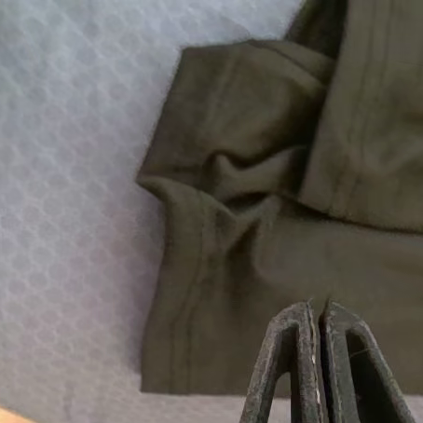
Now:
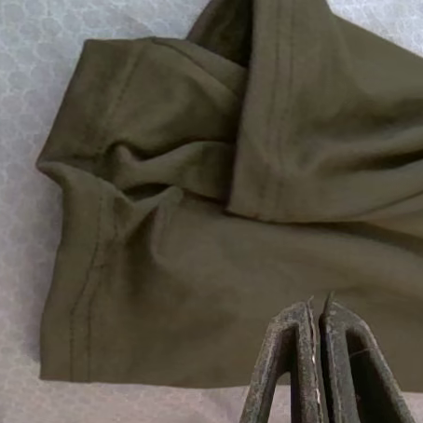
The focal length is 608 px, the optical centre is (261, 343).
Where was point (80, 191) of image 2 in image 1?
[181, 206]
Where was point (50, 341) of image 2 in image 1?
[151, 355]
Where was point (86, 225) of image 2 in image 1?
[188, 239]
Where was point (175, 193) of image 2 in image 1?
[275, 202]
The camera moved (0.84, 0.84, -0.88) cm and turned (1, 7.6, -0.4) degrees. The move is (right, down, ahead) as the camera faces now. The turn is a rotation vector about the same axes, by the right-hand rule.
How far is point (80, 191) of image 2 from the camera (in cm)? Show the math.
Match in image 1: (181, 206)
Lens distortion: small
Without the rotation = (181, 206) rotated by (-1, -7.6, 0.4) degrees = (98, 213)
Shift in y = 213 - 191 = 22 px
Pixels from centre = 213 - 343 = -130 px
Depth = (focal length · move down - pixels from centre · move ahead) / shift = (608 · 0.84 - (-130) · (-0.88)) / 22 = (510.72 - 114.4) / 22 = 396.32 / 22 = 18.0 cm
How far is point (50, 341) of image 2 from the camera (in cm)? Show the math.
Match in image 1: (151, 355)
Lens distortion: small
Without the rotation = (151, 355) rotated by (-1, -7.6, 0.4) degrees = (65, 365)
Shift in y = 365 - 341 = 24 px
Pixels from centre = 365 - 343 = 22 px
Depth = (focal length · move down - pixels from centre · move ahead) / shift = (608 · 0.84 - 22 · (-0.88)) / 24 = (510.72 - (-19.36)) / 24 = 530.08 / 24 = 22.1 cm
